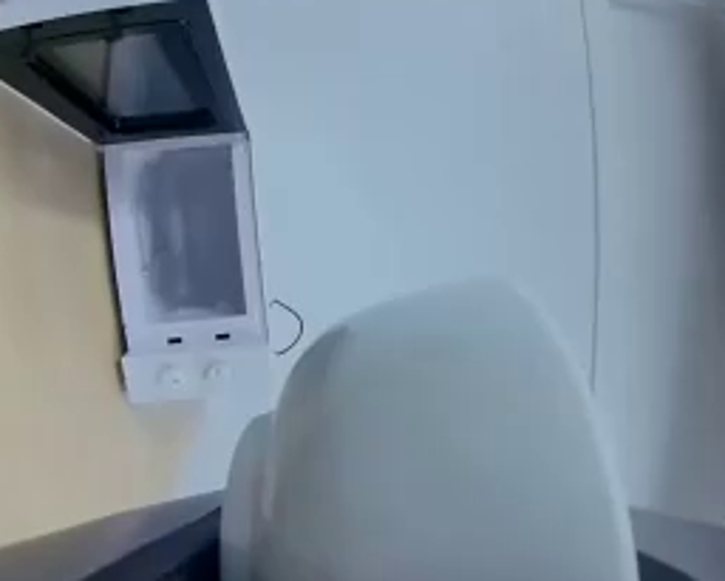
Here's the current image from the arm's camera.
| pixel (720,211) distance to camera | 145.2 cm. |
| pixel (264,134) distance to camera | 109.9 cm. |
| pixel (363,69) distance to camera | 111.1 cm. |
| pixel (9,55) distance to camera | 29.4 cm. |
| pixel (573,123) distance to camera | 125.7 cm. |
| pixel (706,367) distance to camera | 159.3 cm. |
